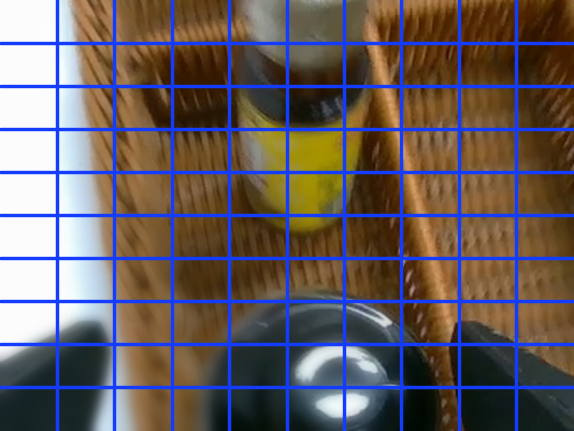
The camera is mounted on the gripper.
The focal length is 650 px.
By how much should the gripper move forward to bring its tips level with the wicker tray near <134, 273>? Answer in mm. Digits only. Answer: 56
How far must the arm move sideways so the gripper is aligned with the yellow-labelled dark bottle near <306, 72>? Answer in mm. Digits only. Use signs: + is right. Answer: 7
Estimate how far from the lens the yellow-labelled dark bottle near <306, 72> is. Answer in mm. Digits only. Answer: 162
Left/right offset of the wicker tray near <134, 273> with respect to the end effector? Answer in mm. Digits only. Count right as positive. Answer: -50
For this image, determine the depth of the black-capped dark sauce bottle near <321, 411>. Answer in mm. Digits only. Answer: 144
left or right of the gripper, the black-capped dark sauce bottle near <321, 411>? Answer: right
